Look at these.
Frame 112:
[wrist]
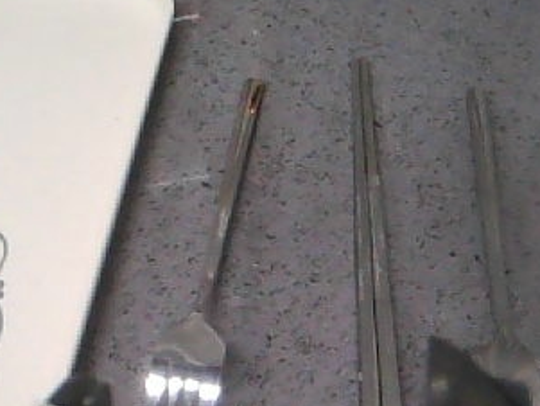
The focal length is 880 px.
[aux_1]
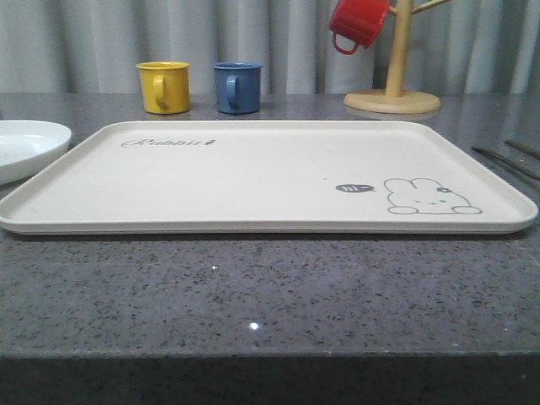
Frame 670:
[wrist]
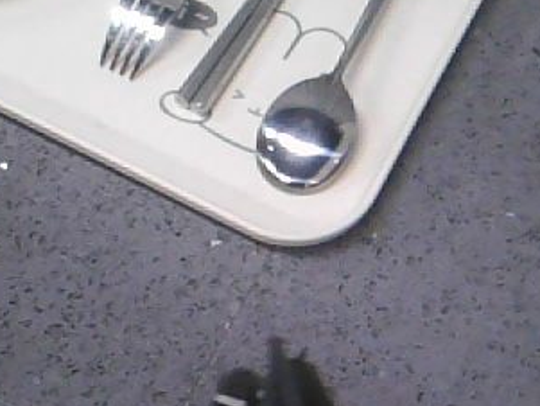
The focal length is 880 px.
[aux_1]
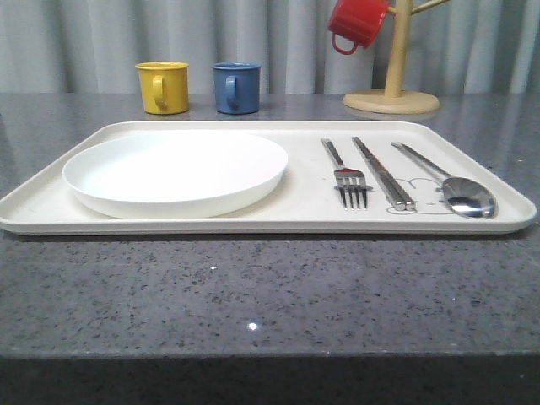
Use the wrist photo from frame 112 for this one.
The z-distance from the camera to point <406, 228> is 346 millimeters.
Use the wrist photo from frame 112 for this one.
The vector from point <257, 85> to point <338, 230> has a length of 87 millimeters.
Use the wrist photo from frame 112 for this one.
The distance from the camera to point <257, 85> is 395 millimeters.
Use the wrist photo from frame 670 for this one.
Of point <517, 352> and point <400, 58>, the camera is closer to point <517, 352>.
